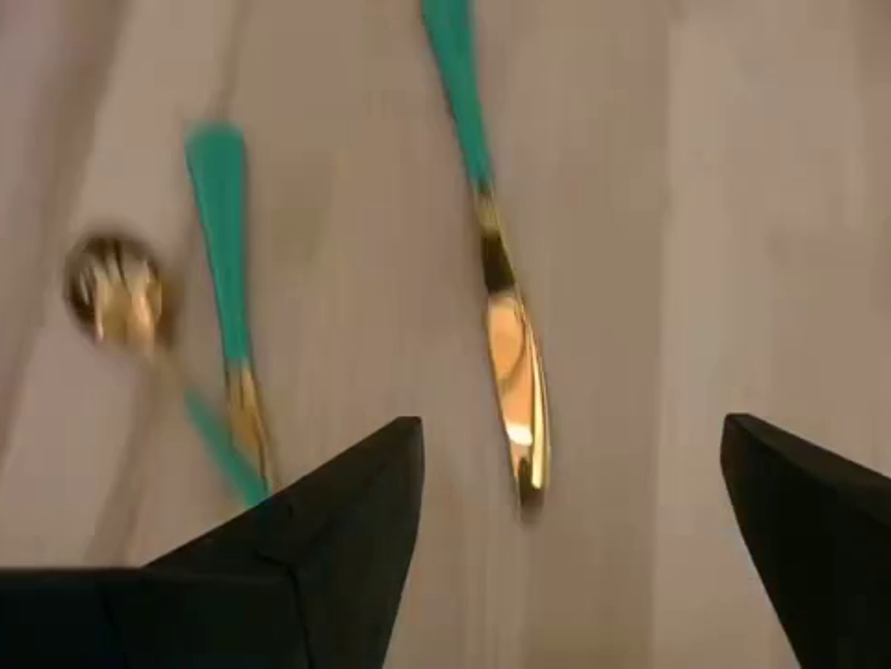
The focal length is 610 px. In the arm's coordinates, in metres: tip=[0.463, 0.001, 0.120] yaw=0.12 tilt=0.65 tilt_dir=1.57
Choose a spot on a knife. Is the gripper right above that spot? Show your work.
Knife: pixel (496, 279)
Going straight down, the gripper lands at: (510, 479)
Offset right in the image ≈ -0.007 m
Offset up in the image ≈ 0.077 m
Image right, in the arm's axes = (cos(yaw), sin(yaw)) = (cos(0.12), sin(0.12)) = (0.993, 0.120)
Image up, in the arm's axes = (-sin(yaw), cos(yaw)) = (-0.120, 0.993)
Move = offset right · image right + offset up · image up = -0.007 · (0.993, 0.120) + 0.077 · (-0.120, 0.993) = (-0.016, 0.076) m
Target = tip + move = (0.463, 0.001) + (-0.016, 0.076) = (0.447, 0.077) m
Distance to move = √((-0.016)² + 0.076²) = 0.078 m
Lined up (within 0.02 m)? 0.078 ≥ 0.02, so no
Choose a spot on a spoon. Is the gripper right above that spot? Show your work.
Spoon: pixel (112, 294)
Going straight down, the gripper lands at: (510, 479)
Offset right in the image ≈ -0.148 m
Offset up in the image ≈ 0.063 m
Image right, in the arm's axes = (cos(yaw), sin(yaw)) = (cos(0.12), sin(0.12)) = (0.993, 0.120)
Image up, in the arm's axes = (-sin(yaw), cos(yaw)) = (-0.120, 0.993)
Move = offset right · image right + offset up · image up = -0.148 · (0.993, 0.120) + 0.063 · (-0.120, 0.993) = (-0.155, 0.045) m
Target = tip + move = (0.463, 0.001) + (-0.155, 0.045) = (0.308, 0.046) m
Distance to move = √((-0.155)² + 0.045²) = 0.161 m
Lined up (within 0.02 m)? 0.161 ≥ 0.02, so no
